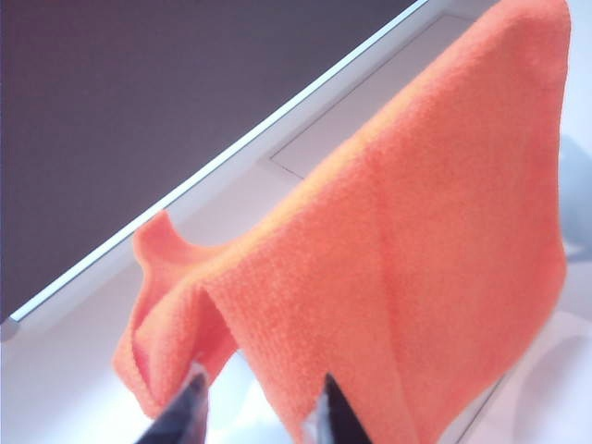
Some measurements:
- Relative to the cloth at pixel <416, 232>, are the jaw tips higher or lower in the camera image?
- lower
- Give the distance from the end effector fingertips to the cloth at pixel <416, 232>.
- around 122 mm
